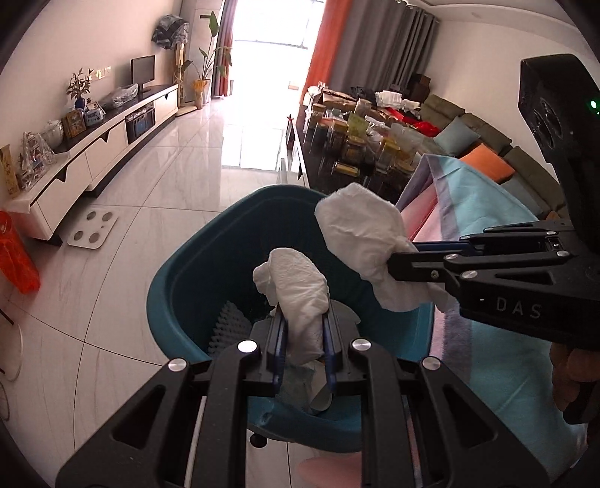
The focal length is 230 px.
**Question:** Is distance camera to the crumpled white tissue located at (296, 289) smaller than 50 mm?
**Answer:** No.

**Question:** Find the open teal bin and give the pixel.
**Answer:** (176, 285)

